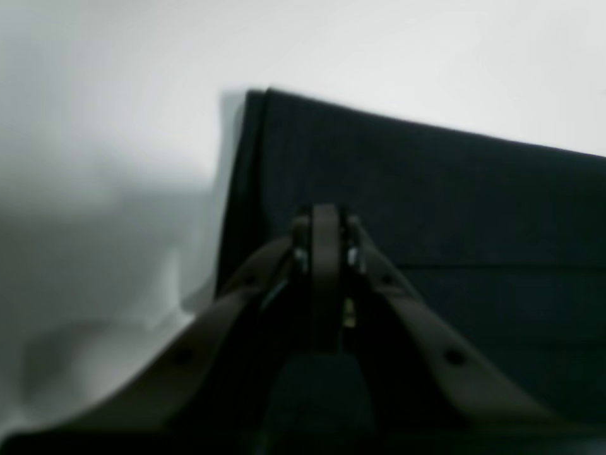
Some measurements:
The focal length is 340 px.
Prompt: If you stretched a string from the spot at column 210, row 328 straight to the spot at column 196, row 245, how long would it be in mm? Roughly is fine.
Response: 105

Prompt: Let me check the distance from the spot at column 508, row 274 to the spot at column 258, row 91. (in mm) Roughly is fine.
Response: 156

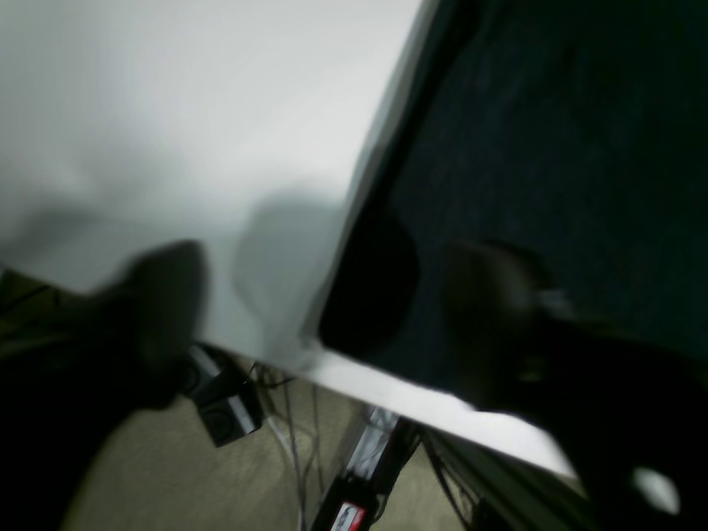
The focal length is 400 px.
Prompt: If you stretched a string from the spot at column 123, row 475 straight to the spot at column 526, row 240, how long would it be in mm? Roughly is fine.
Response: 933

Prompt: Let me check the distance from the spot at column 579, row 85 to the spot at column 308, row 324. (in mm) Roughly is fine.
Response: 136

